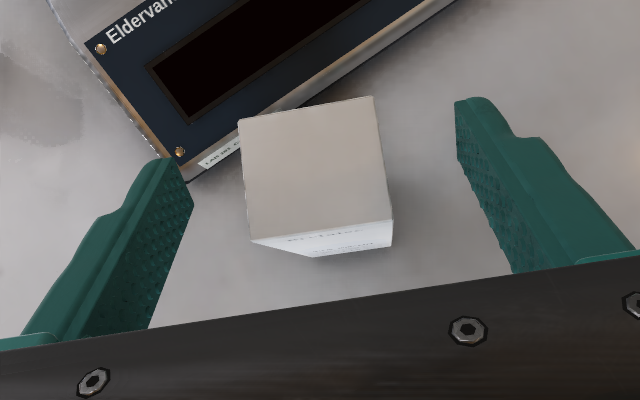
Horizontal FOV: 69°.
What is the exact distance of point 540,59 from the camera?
0.24 metres

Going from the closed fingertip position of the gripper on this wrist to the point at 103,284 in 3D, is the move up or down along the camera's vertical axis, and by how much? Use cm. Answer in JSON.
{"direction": "down", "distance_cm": 3.3}

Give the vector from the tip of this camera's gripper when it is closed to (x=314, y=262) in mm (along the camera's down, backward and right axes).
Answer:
(46, -91, -1)

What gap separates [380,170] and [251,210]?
3.9 centimetres

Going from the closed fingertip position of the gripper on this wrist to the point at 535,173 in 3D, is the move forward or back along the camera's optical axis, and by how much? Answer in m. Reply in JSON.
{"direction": "back", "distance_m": 0.050}

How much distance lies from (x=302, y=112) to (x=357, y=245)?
80 millimetres

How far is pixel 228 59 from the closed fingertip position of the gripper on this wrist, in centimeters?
10.0

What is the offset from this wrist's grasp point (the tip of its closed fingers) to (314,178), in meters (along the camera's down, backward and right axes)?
(0.008, 0.015, 0.000)

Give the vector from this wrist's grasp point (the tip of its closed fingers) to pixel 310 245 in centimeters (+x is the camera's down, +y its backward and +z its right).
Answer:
(3.1, -2.0, -0.2)

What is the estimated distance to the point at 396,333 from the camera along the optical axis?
0.06 m

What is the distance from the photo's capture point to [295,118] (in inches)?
5.53

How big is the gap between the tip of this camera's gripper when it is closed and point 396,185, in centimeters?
10.0

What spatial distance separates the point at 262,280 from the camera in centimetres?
24.5

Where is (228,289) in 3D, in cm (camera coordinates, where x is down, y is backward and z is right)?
(4.7, -24.7, -4.8)

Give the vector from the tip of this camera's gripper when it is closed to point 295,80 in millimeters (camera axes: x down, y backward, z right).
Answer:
(-46, -83, -11)

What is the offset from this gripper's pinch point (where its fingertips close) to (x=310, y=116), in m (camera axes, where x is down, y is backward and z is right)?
(-0.011, 0.012, -0.001)

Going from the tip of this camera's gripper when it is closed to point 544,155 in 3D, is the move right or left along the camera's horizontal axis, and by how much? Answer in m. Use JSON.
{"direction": "right", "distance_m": 0.053}

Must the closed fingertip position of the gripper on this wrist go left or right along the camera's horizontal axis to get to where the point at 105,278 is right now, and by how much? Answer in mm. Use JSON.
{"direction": "left", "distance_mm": 47}

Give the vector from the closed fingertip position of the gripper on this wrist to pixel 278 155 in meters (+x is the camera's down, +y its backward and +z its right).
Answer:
(0.001, 0.013, -0.011)
